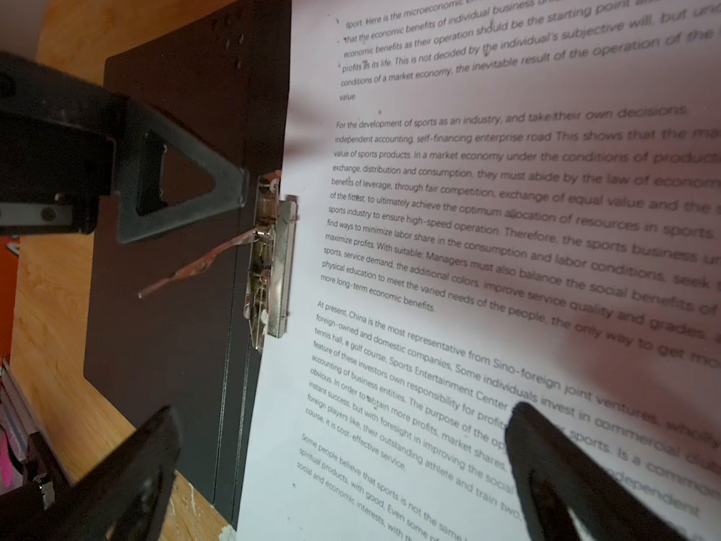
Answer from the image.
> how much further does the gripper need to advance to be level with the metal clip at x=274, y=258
10.0 cm
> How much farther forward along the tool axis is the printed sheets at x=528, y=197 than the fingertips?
5.1 cm
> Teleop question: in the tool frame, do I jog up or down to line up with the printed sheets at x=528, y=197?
Up
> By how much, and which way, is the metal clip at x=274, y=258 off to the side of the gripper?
3.7 cm left
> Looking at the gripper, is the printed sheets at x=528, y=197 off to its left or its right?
Right
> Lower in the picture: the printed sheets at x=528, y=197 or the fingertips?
The fingertips
